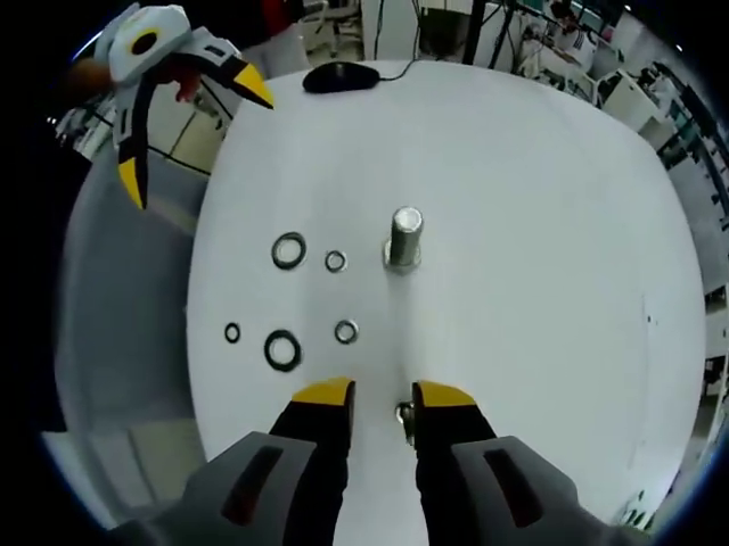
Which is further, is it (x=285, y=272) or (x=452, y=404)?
(x=285, y=272)

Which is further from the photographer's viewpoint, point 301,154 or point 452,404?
point 301,154

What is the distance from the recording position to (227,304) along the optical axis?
19.7 cm

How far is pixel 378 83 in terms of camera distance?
0.869 feet

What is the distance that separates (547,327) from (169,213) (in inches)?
16.26

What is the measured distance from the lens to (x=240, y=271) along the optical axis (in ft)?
0.67

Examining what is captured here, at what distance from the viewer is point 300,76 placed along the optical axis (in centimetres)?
28.6

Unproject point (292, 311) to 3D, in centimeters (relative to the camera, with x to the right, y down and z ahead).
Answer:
(-6.7, 2.7, 19.2)

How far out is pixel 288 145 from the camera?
0.788 ft

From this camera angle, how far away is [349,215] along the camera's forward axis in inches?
8.31

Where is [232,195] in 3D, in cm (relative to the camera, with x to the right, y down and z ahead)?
(-15.7, -9.4, 22.7)

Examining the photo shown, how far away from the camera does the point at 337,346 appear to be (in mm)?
184

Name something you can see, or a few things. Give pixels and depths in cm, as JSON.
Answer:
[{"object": "large upright bolt", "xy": [404, 238], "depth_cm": 14.1}, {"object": "thin small bolt", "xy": [404, 418], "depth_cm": 16.3}]

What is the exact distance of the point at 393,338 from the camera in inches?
7.22

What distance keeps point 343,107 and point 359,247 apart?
20.2 centimetres

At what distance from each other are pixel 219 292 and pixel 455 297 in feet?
0.71

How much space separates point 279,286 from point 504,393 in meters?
0.21

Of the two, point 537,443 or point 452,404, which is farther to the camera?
point 537,443
